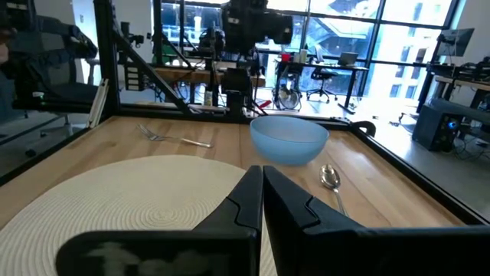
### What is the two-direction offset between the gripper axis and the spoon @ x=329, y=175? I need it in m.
Right 0.150 m, down 0.175 m.

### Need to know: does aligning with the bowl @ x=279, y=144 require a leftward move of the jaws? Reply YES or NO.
NO.

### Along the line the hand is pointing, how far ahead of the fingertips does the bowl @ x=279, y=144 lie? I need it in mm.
Roughly 359 mm.

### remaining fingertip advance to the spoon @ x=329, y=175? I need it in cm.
Roughly 31.7 cm.

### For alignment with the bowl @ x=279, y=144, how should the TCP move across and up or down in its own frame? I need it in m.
Right 0.060 m, down 0.131 m.

